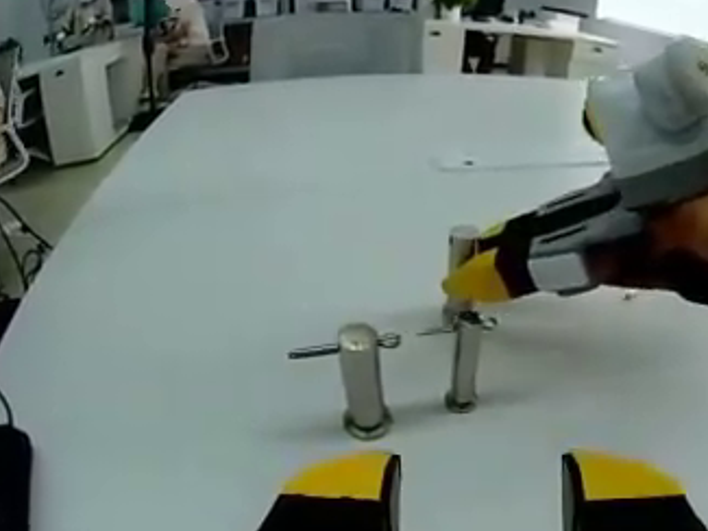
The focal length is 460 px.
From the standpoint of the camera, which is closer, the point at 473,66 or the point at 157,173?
the point at 157,173

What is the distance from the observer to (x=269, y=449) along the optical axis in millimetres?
232

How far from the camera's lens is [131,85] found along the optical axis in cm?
336.5

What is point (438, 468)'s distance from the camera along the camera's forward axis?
0.215 m

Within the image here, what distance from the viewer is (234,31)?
170.31 inches

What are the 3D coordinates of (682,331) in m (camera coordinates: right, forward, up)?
(0.238, 0.273, -0.052)

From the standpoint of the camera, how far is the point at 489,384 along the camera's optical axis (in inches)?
10.20

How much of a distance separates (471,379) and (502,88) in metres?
0.884

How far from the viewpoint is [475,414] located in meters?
0.241

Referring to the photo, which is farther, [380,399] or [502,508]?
[380,399]

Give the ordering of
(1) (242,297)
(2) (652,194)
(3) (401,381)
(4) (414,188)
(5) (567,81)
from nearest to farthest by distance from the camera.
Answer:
(2) (652,194), (3) (401,381), (1) (242,297), (4) (414,188), (5) (567,81)

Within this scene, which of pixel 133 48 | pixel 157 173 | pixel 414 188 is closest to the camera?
pixel 414 188

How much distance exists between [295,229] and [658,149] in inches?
12.57

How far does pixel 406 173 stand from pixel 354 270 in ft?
0.669

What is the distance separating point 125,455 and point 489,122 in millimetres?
681

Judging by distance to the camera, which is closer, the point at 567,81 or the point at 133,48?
the point at 567,81

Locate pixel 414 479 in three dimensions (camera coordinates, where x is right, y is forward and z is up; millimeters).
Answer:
(26, 211, -107)

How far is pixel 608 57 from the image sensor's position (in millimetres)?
2761

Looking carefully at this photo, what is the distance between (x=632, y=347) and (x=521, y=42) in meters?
3.831

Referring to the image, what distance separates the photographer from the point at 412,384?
26.4 centimetres

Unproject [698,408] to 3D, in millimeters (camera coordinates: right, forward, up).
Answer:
(205, 215, -93)

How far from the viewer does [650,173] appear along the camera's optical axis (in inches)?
6.80

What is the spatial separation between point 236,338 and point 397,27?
38.75 inches
